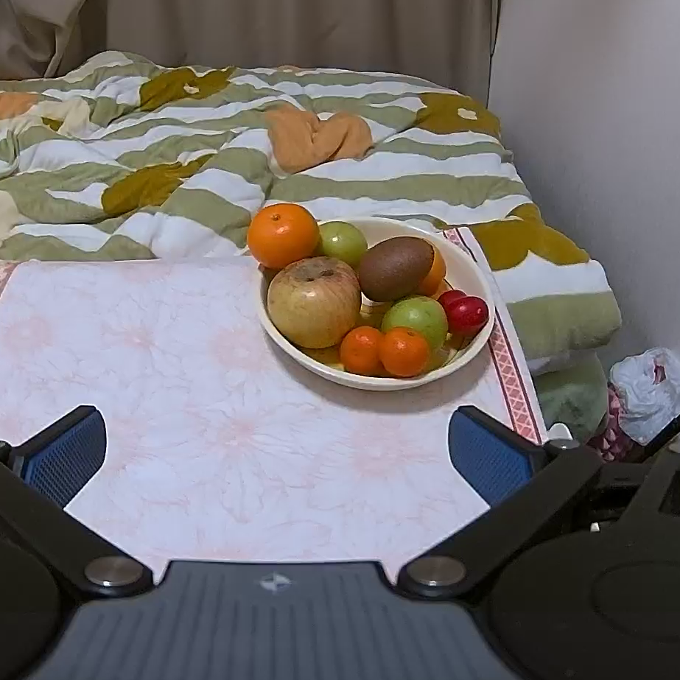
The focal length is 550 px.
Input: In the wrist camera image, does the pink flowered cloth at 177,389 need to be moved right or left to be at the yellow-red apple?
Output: right
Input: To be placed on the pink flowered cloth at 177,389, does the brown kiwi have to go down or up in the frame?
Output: down
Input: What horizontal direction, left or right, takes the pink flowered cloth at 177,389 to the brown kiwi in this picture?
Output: right
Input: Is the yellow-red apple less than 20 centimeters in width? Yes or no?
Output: yes
